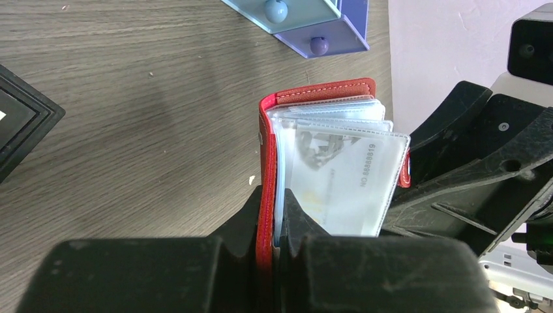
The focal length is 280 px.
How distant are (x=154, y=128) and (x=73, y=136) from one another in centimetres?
4.8

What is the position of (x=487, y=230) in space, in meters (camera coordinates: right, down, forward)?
(0.130, 0.045, 0.171)

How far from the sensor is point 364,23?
29.9 centimetres

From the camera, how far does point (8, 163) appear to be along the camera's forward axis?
0.385 feet

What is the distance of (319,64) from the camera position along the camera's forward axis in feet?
1.215

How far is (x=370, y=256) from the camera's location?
0.033m

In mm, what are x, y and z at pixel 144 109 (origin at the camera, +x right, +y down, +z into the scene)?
(-87, -32, 184)

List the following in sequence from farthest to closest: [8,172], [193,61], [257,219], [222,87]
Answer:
[222,87] → [193,61] → [8,172] → [257,219]

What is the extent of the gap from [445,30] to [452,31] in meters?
0.013

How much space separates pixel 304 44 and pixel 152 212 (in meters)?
0.227

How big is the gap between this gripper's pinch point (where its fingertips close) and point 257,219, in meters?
0.055

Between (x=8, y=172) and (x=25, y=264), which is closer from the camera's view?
(x=8, y=172)

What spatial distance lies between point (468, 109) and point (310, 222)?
16.3cm

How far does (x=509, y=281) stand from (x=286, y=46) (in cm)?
44.1

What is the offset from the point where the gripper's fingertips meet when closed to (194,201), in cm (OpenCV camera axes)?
(-6.1, 1.6, 7.2)

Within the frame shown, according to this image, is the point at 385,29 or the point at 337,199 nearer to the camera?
the point at 337,199

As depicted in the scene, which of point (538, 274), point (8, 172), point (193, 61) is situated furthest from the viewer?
point (538, 274)

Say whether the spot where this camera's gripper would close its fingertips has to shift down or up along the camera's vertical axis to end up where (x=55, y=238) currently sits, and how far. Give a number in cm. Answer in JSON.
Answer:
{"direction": "down", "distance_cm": 2.5}

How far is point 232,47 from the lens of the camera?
244 millimetres

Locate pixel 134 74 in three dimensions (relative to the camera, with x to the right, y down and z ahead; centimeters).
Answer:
(-9.0, -5.3, 17.8)

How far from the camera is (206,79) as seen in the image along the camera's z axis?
224 mm

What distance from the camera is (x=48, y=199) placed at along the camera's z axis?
146 mm

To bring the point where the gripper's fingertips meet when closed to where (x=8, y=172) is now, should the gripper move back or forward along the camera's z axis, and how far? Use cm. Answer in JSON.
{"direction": "back", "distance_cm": 3.2}

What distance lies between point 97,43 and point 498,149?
9.49 inches

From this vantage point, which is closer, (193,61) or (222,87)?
(193,61)

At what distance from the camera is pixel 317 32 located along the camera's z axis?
273 millimetres

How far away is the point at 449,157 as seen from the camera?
0.195 meters
